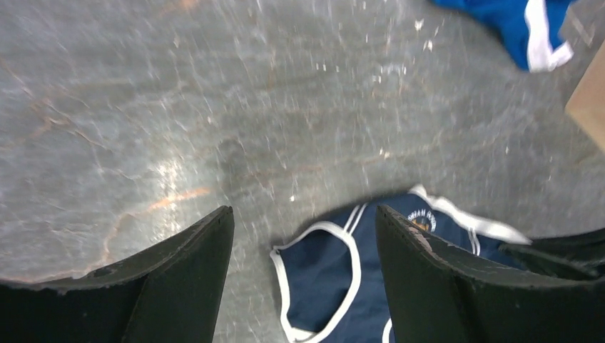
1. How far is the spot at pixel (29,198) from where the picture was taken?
Estimated at 24.8cm.
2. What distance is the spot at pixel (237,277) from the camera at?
Somewhere near 29.6cm.
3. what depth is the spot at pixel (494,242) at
Roughly 35.4cm from the viewpoint.
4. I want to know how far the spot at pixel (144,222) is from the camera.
27.1cm or so.
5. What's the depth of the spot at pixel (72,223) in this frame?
I'd estimate 25.7cm.
